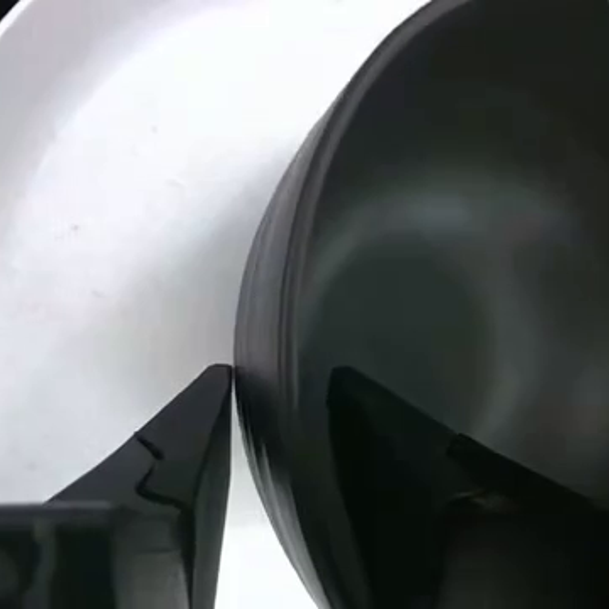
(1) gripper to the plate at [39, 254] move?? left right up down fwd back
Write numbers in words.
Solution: Left: two inches, up: one inch, forward: one inch
